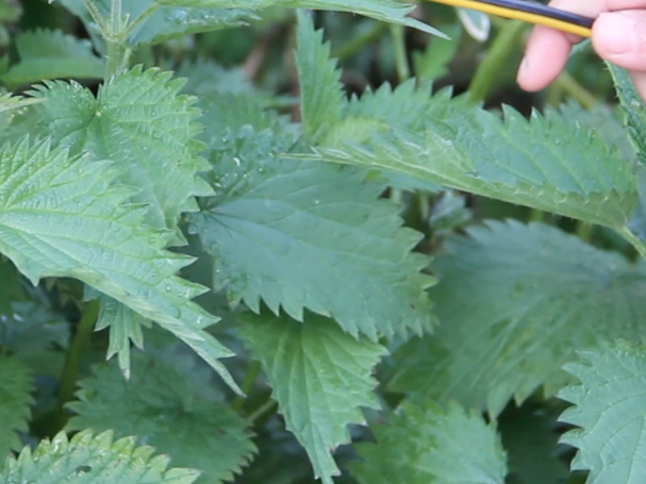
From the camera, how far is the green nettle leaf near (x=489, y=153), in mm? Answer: roughly 561 mm
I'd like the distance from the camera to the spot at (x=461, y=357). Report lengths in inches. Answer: roughly 23.1 in
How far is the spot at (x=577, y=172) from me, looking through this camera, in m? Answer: roughly 0.568 m
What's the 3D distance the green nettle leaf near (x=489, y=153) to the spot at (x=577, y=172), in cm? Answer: roughly 3.1 cm
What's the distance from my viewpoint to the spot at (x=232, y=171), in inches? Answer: roughly 22.1 in
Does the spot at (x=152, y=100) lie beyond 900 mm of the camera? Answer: no
